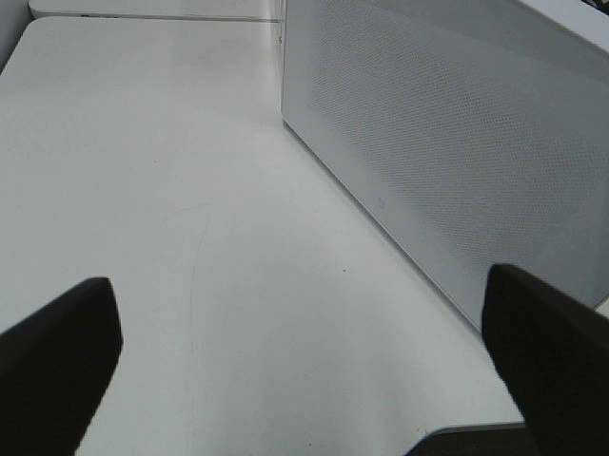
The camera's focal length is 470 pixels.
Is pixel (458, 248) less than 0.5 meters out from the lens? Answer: yes
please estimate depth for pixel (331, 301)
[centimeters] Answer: approximately 39.8 centimeters
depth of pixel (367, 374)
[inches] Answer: approximately 14.2 inches
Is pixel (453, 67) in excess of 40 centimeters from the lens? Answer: no
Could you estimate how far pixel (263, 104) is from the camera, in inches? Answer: approximately 22.3 inches
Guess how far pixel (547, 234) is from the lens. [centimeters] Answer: approximately 29.0 centimeters
